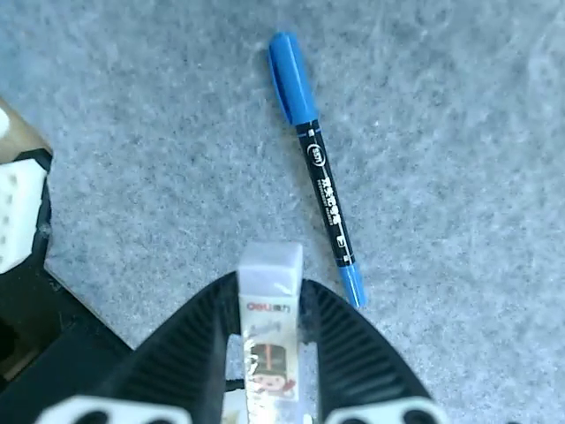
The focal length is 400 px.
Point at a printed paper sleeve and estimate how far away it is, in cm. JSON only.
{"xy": [271, 340], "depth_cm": 11.7}
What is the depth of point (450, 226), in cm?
20.7
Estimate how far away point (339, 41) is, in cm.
18.4
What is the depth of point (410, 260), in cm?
21.3
